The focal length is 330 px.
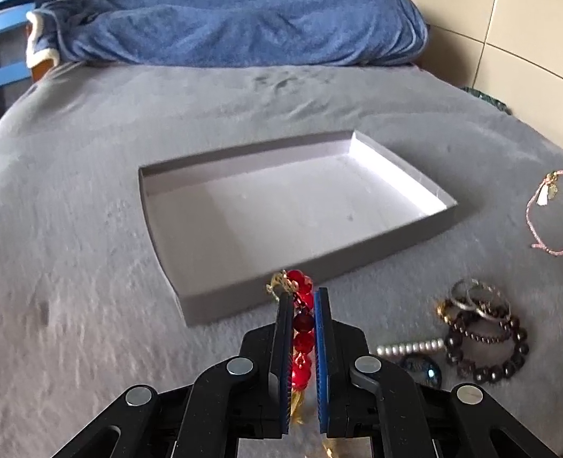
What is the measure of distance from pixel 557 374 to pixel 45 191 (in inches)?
22.64

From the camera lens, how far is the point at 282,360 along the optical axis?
0.076 meters

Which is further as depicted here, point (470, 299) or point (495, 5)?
point (495, 5)

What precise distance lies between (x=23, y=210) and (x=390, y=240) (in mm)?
402

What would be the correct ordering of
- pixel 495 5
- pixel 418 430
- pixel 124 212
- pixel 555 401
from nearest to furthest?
pixel 418 430, pixel 555 401, pixel 124 212, pixel 495 5

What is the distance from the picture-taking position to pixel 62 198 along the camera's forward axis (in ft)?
1.076

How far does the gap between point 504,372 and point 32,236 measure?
1.478 ft

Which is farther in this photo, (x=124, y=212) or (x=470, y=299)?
(x=124, y=212)

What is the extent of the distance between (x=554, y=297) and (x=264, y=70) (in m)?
0.870

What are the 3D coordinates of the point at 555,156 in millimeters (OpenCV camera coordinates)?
(623, -164, 548)

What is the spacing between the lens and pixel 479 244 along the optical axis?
0.318m

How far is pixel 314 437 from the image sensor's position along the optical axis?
170 mm

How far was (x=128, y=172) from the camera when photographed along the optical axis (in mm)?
384

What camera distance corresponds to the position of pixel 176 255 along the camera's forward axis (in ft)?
0.917

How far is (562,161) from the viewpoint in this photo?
531mm

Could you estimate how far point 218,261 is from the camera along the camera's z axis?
27.9cm

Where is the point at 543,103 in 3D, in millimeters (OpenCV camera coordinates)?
(1115, -538, 1004)

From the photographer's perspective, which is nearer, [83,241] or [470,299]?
[470,299]

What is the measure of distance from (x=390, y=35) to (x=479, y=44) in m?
0.752

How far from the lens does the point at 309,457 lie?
0.522ft

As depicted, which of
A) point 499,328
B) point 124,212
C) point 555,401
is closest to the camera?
point 555,401

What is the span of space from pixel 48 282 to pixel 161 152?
9.74 inches

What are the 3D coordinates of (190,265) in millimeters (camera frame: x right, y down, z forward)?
(-78, 31, 272)
